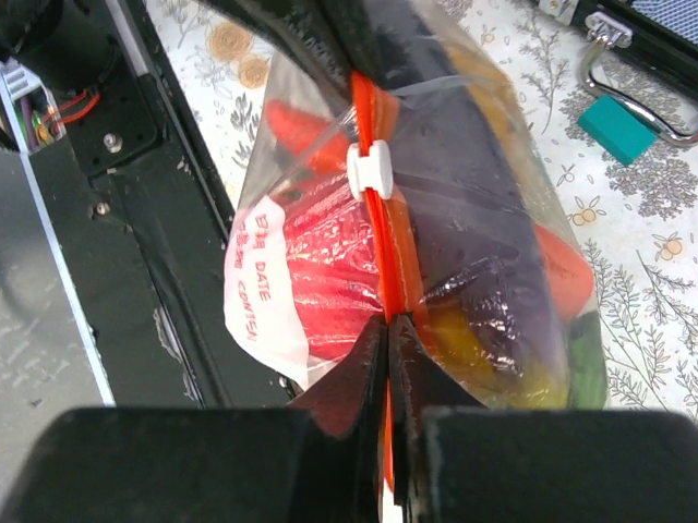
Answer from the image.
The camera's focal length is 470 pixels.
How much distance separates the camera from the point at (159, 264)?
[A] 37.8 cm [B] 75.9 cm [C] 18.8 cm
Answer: A
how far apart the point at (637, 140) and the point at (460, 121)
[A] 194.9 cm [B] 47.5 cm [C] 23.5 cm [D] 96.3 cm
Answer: C
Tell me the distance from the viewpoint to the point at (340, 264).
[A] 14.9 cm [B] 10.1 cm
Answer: A
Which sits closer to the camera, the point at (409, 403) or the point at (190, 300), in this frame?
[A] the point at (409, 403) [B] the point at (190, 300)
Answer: A
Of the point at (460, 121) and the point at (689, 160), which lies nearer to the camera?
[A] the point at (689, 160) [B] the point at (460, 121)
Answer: B
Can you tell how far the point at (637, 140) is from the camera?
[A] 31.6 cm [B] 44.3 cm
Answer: A
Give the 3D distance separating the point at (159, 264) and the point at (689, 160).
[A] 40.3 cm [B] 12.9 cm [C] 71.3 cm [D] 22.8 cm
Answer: A
